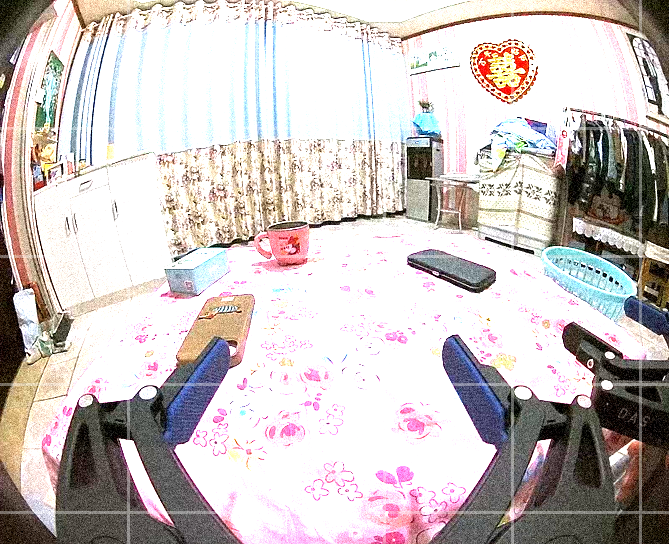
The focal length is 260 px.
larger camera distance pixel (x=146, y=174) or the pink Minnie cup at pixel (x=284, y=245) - pixel (x=146, y=174)
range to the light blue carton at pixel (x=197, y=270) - 37.1 centimeters
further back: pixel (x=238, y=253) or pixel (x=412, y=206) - pixel (x=412, y=206)
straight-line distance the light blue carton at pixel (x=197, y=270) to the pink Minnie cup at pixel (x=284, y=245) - 16.2 centimeters
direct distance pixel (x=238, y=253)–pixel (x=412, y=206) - 286.3 centimeters
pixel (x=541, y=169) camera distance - 151.1 centimeters
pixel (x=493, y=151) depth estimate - 182.4 centimeters
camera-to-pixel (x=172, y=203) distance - 185.7 centimeters
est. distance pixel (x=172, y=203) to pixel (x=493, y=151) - 284.7 centimeters
